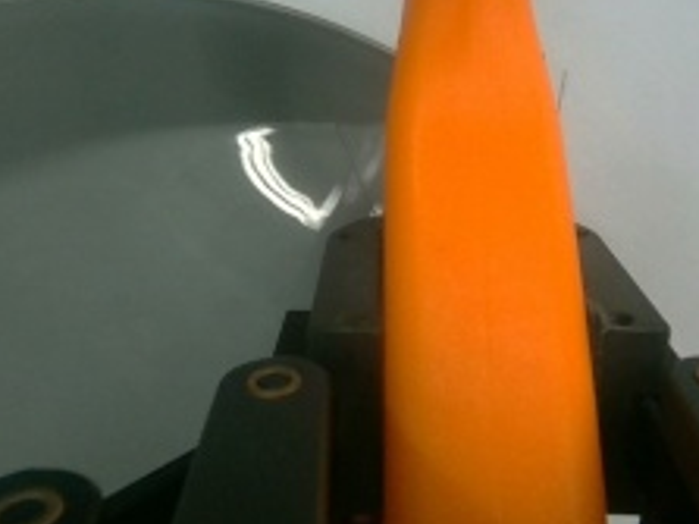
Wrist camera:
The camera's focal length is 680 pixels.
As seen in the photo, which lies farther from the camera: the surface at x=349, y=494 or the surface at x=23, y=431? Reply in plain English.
Given the surface at x=349, y=494 and the surface at x=23, y=431, the farther one from the lens is the surface at x=23, y=431.
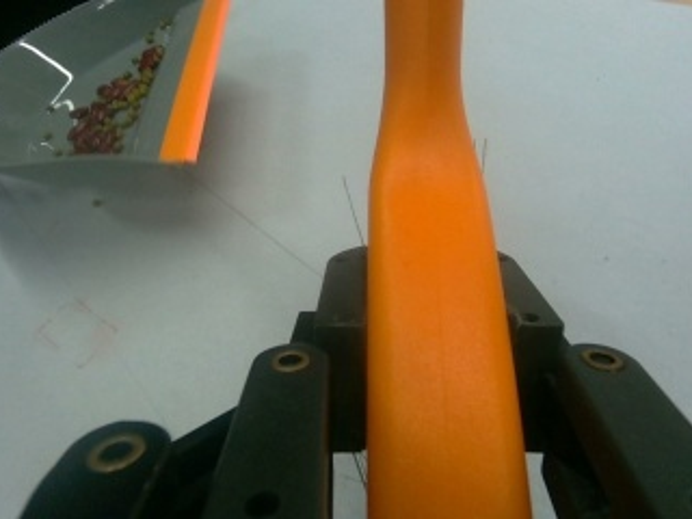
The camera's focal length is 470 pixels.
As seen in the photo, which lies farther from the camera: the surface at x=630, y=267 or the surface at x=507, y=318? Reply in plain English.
Given the surface at x=630, y=267 and the surface at x=507, y=318, the farther one from the lens is the surface at x=630, y=267.
